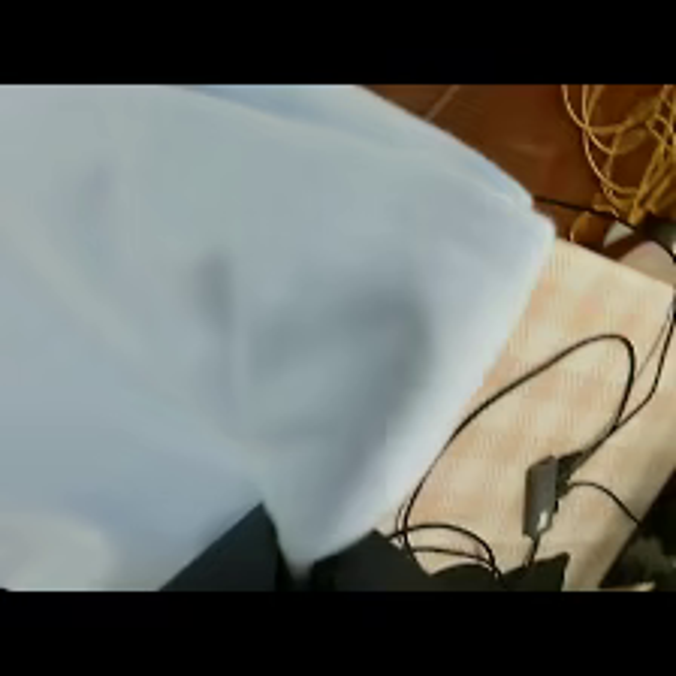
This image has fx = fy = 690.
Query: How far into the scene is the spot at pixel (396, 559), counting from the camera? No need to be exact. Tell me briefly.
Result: The spot at pixel (396, 559) appears at a camera distance of 0.14 m.
